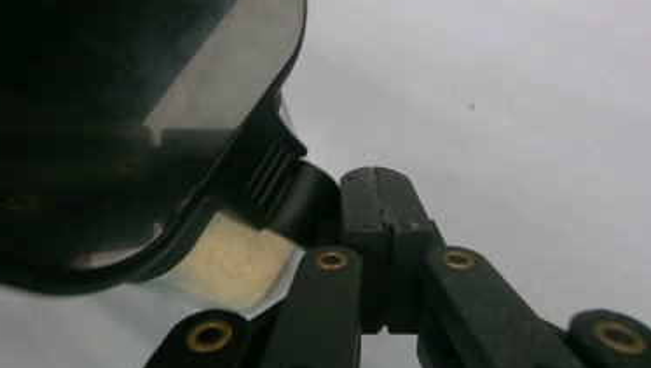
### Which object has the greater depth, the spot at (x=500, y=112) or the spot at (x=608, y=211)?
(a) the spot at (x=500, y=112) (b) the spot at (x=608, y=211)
(a)

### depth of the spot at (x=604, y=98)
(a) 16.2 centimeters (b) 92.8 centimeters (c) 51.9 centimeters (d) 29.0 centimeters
(a)

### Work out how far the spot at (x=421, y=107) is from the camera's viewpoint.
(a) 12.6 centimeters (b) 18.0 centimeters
(b)

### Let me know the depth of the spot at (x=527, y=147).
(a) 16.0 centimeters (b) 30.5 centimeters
(a)

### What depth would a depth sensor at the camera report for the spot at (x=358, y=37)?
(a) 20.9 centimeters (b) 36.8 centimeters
(a)

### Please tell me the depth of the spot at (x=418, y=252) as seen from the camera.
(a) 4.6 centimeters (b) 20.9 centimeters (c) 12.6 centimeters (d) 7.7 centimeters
(d)

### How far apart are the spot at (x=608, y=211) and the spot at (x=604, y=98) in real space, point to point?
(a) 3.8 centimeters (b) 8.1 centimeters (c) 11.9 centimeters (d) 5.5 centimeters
(d)

